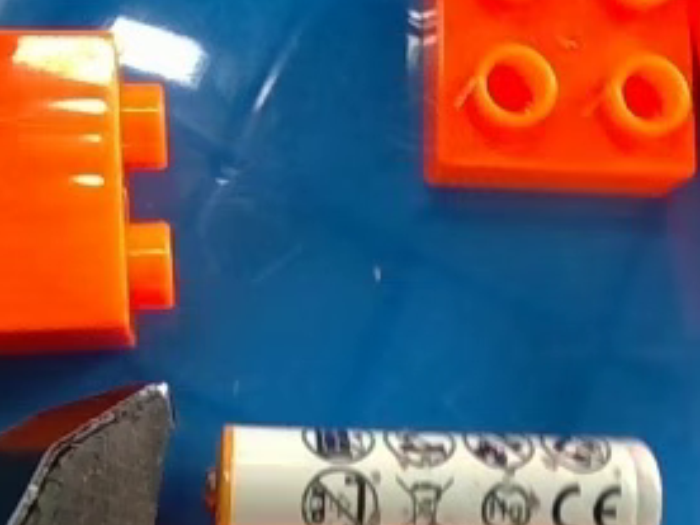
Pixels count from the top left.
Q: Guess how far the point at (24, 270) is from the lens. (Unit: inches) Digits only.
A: 3.9
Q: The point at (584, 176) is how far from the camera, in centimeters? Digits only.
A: 12.2
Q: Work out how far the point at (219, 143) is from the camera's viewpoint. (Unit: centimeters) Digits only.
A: 12.6
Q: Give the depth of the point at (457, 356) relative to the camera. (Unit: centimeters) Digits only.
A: 12.3
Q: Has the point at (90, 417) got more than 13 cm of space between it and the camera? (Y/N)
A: N
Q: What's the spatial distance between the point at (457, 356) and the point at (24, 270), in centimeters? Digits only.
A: 5.2
